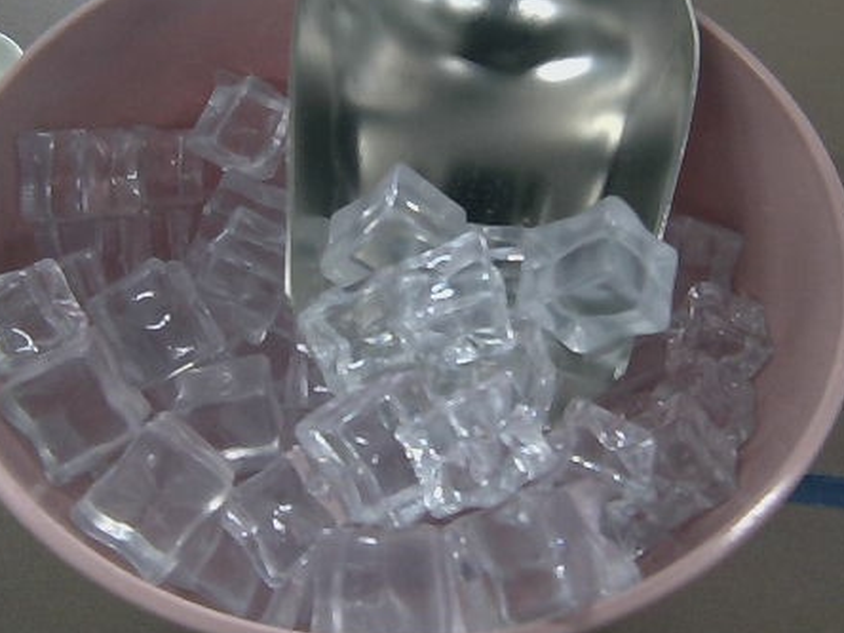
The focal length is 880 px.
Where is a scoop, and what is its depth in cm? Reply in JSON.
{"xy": [498, 33], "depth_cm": 22.5}
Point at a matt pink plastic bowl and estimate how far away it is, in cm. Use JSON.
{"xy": [135, 57], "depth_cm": 24.5}
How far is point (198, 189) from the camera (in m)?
0.243
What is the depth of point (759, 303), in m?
0.221
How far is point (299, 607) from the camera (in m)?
0.169
